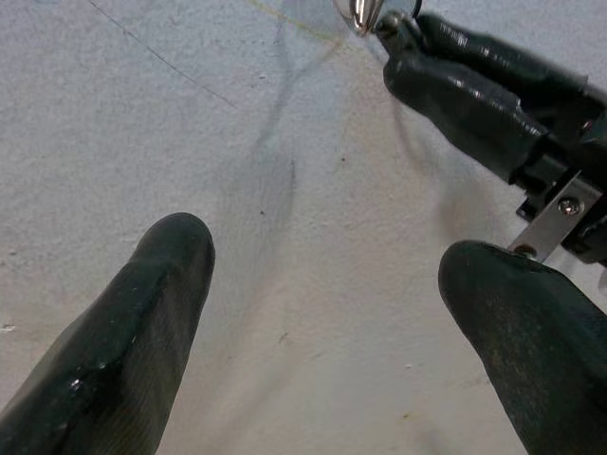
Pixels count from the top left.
Roughly how far is the surface at column 359, row 313 from the surface at column 522, row 424 in the actual scene? Use mm. A rough figure will do.
I get 175 mm.
Compare the depth of the surface at column 359, row 313 and the surface at column 155, row 81. Which is farther?
My answer is the surface at column 359, row 313.
Out of the surface at column 269, row 279 and the surface at column 522, row 424, which is closer in?
The surface at column 522, row 424, by the look of it.
Depth check: which is nearer the camera, the surface at column 287, row 81 or the surface at column 97, row 322?
It's the surface at column 97, row 322.
Range to the surface at column 334, row 134? Use mm. A rough figure will do.
It's about 192 mm away.
Tell me how far it is between the surface at column 287, row 81 and the surface at column 334, row 134. Use mm. A rough figure will do.
Approximately 34 mm.
The surface at column 155, row 81 and the surface at column 97, row 322: distance? Use mm. A rough figure will do.
That's roughly 133 mm.
